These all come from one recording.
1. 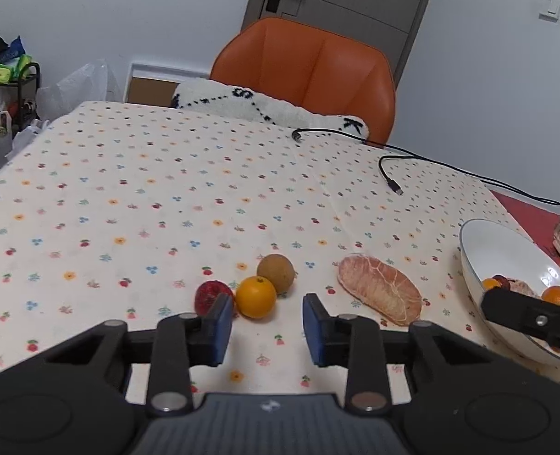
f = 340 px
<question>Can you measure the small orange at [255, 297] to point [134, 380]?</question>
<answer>Estimated: 8.4 centimetres.</answer>
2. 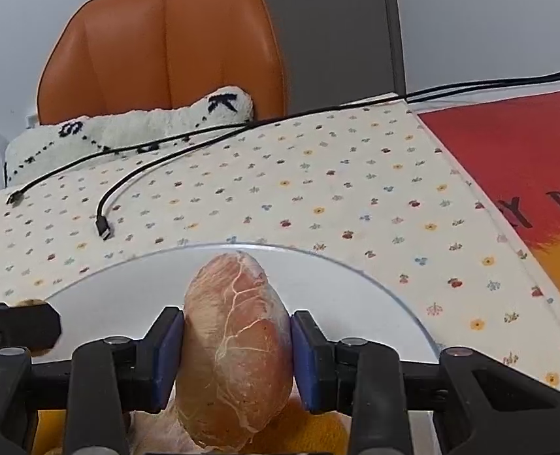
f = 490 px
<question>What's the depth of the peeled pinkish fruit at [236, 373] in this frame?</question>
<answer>12.0 centimetres.</answer>
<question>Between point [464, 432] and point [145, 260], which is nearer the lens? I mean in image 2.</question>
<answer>Point [464, 432] is nearer.</answer>
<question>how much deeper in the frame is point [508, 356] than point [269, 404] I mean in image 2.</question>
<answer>Around 7.9 centimetres deeper.</answer>
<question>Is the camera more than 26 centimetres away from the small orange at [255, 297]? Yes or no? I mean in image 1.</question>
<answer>no</answer>
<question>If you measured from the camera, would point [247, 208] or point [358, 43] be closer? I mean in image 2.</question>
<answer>Going with point [247, 208].</answer>
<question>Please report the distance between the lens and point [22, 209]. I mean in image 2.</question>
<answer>That's 41.9 centimetres.</answer>
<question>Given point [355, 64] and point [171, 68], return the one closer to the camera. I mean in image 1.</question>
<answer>Point [355, 64] is closer to the camera.</answer>
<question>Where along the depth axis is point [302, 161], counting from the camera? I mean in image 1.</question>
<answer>About 41.6 centimetres.</answer>
